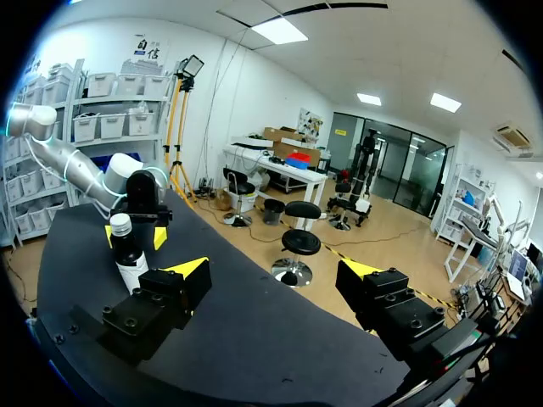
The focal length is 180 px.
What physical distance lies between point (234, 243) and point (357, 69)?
120.44 inches

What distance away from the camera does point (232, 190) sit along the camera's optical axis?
1876 millimetres

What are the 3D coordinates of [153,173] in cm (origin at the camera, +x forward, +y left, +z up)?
(36.8, 30.8, 7.2)

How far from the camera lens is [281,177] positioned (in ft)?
10.501

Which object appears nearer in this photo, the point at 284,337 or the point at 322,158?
the point at 284,337

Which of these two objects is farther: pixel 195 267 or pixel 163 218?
pixel 163 218

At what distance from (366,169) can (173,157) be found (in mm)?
2847

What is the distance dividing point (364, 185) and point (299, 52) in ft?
7.983

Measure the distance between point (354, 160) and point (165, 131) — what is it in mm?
2737

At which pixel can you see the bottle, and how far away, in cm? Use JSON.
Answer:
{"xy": [131, 255], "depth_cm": 22.1}

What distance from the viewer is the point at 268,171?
128.10 inches

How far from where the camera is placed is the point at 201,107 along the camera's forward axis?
79.86 inches

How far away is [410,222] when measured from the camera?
299.6 centimetres

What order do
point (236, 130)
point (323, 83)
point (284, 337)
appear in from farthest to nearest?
point (323, 83), point (236, 130), point (284, 337)

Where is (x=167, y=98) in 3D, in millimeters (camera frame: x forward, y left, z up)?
(1324, 1085, 1035)

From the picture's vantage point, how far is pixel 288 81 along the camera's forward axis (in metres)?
2.943

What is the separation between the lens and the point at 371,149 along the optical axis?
2318 millimetres

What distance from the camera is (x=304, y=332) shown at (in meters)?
0.285
